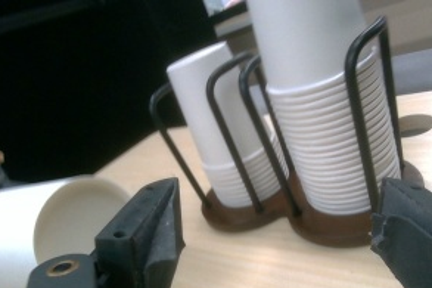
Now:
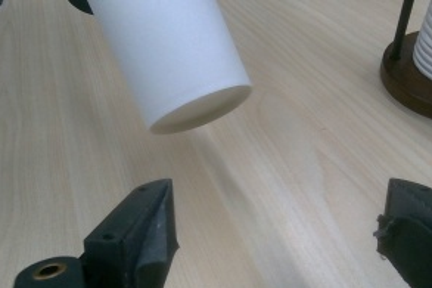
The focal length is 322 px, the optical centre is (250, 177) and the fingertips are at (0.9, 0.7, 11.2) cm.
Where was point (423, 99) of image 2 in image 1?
[238, 221]
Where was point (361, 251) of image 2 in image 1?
out of view
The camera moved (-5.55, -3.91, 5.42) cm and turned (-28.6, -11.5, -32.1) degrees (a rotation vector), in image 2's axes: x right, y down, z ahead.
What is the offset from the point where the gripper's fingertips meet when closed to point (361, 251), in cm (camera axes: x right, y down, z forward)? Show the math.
Same point in image 1: out of view, so can't triangulate
Depth by eye ~ 16.0 cm
Right of the camera = (x - centre x) * depth / focal length = (361 - 250) * 16.0 / 322 = 5.5 cm
Down from the camera = (y - centre y) * depth / focal length = (251 - 177) * 16.0 / 322 = 3.7 cm
From the fingertips = (right, down, depth) - fingertips = (5.5, 3.7, 16.0) - (0.9, 0.7, 11.2) = (4.6, 3.0, 4.8) cm
Is that point where the fingertips would close? no
